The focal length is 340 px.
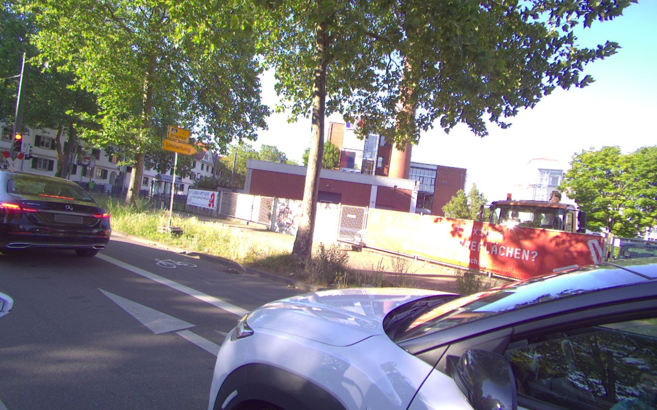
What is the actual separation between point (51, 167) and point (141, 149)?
150 feet

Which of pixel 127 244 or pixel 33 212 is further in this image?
pixel 127 244

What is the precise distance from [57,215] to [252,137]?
13497mm

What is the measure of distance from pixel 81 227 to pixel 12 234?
2.94ft

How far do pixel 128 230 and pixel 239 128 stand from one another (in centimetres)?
1106

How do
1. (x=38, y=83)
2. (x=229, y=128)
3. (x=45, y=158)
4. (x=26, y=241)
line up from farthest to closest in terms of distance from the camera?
1. (x=45, y=158)
2. (x=38, y=83)
3. (x=229, y=128)
4. (x=26, y=241)

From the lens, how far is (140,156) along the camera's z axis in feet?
51.9

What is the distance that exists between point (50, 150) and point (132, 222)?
50132 millimetres

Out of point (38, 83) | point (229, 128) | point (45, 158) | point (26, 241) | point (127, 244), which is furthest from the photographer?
point (45, 158)

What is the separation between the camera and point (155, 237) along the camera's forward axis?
402 inches

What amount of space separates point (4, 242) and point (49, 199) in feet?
2.86

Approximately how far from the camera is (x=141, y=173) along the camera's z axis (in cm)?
1598

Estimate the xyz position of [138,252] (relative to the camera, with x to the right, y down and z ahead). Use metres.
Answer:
(-4.60, 0.89, 8.08)

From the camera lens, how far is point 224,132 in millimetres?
19170

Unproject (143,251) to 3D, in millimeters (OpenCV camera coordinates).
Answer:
(-4685, 895, 8492)

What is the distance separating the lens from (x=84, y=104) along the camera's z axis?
31.1m

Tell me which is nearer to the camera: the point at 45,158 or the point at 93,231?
the point at 93,231

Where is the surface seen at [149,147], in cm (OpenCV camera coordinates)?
(-842, -300, 1576)

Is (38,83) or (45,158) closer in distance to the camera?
(38,83)

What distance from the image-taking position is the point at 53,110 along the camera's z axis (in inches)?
1054

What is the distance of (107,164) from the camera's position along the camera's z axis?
188 feet

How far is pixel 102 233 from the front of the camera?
19.8 ft

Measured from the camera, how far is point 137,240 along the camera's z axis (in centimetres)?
1015
